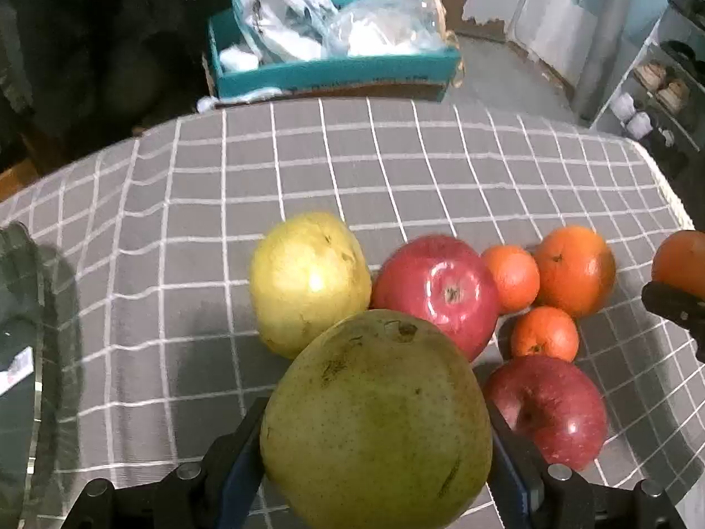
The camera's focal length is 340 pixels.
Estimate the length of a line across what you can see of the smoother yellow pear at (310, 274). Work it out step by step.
Real size: about 6.0 cm
Endpoints: (254, 313), (358, 241)
Apparent size = sqrt((358 - 254)^2 + (313 - 241)^2) = 126 px
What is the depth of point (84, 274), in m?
0.17
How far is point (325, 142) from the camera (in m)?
0.25
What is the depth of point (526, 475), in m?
0.07
